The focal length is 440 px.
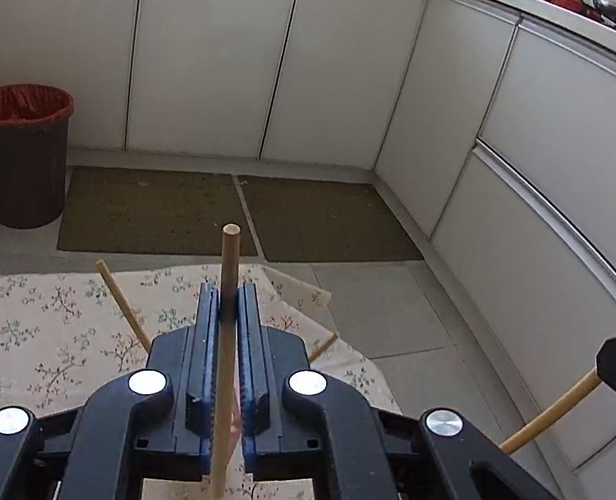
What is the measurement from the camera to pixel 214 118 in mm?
1176

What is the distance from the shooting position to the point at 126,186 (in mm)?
1155

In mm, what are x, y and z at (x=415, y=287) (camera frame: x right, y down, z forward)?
(295, 107, 1172)

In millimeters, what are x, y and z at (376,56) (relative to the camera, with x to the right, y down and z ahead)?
(218, -555, 1188)

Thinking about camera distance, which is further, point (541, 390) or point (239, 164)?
point (239, 164)

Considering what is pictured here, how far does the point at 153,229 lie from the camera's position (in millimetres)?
1061

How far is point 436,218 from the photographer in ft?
3.841

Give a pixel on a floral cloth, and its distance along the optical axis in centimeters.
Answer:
[18, 351], 42.1 centimeters

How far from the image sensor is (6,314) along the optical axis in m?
0.447

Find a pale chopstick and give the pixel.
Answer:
(229, 266)

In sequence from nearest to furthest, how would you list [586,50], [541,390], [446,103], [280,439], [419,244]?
1. [280,439]
2. [586,50]
3. [541,390]
4. [446,103]
5. [419,244]

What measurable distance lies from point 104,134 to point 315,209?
0.661m

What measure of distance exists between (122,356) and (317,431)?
18.05 inches

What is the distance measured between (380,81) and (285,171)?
1.364 ft

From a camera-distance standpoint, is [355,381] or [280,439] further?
[355,381]

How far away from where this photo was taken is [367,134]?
1366 millimetres

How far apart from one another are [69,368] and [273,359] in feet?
1.456

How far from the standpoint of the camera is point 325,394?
3.16 inches

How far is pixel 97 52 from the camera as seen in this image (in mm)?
936
